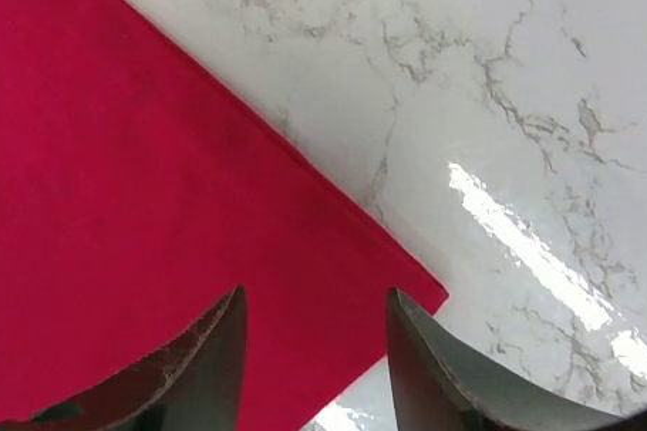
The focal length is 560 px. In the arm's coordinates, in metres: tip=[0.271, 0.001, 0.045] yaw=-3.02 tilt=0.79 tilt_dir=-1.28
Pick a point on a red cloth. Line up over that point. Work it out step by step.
Red cloth: pixel (76, 189)
Spot straight below the gripper: (331, 284)
Error right in the picture ~ -0.086 m
Error up in the picture ~ 0.031 m
Picture right, in the arm's axes = (cos(yaw), sin(yaw)) = (cos(-3.02), sin(-3.02)) = (-0.993, -0.121)
Picture up, in the arm's axes = (-sin(yaw), cos(yaw)) = (0.121, -0.993)
Move = error right * picture right + error up * picture up = -0.086 * (-0.993, -0.121) + 0.031 * (0.121, -0.993) = (0.089, -0.020) m
Goal = tip + move = (0.271, 0.001) + (0.089, -0.020) = (0.360, -0.019) m
Length of the move = sqrt(0.089**2 + (-0.020)**2) = 0.091 m
Already lined up (within 0.02 m)? 0.091 >= 0.02, so no
